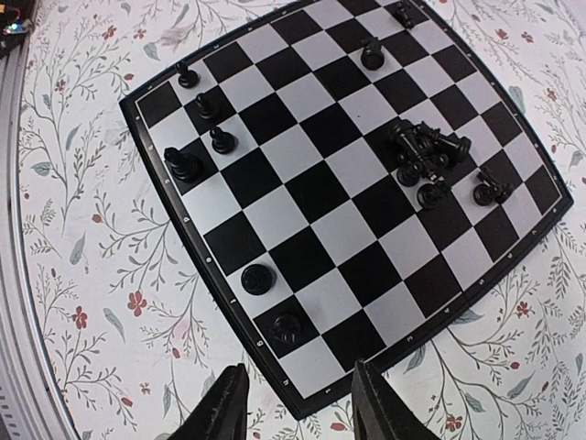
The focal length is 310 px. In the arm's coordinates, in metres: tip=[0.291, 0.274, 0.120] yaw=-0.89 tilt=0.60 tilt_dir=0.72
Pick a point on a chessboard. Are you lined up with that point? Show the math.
Chessboard: at (279, 139)
Where the gripper would land if it went straight down: (302, 325)
Error right in the picture ~ -0.012 m
Error up in the picture ~ 0.122 m
Picture right, in the arm's axes = (cos(yaw), sin(yaw)) = (cos(-0.89), sin(-0.89)) = (0.629, -0.777)
Picture up, in the arm's axes = (-sin(yaw), cos(yaw)) = (0.777, 0.629)
Move = error right * picture right + error up * picture up = -0.012 * (0.629, -0.777) + 0.122 * (0.777, 0.629) = (0.087, 0.086) m
Target = tip + move = (0.291, 0.274) + (0.087, 0.086) = (0.378, 0.360) m
Distance to move = sqrt(0.087**2 + 0.086**2) = 0.122 m
Lined up (within 0.02 m)? 0.122 >= 0.02, so no
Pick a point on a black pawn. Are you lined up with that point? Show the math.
Black pawn: at (188, 77)
Where the gripper would land if it went straight down: (302, 325)
Error right in the picture ~ -0.080 m
Error up in the picture ~ 0.177 m
Picture right, in the arm's axes = (cos(yaw), sin(yaw)) = (cos(-0.89), sin(-0.89)) = (0.629, -0.777)
Picture up, in the arm's axes = (-sin(yaw), cos(yaw)) = (0.777, 0.629)
Move = error right * picture right + error up * picture up = -0.080 * (0.629, -0.777) + 0.177 * (0.777, 0.629) = (0.087, 0.173) m
Target = tip + move = (0.291, 0.274) + (0.087, 0.173) = (0.378, 0.447) m
Distance to move = sqrt(0.087**2 + 0.173**2) = 0.194 m
Lined up (within 0.02 m)? 0.194 >= 0.02, so no
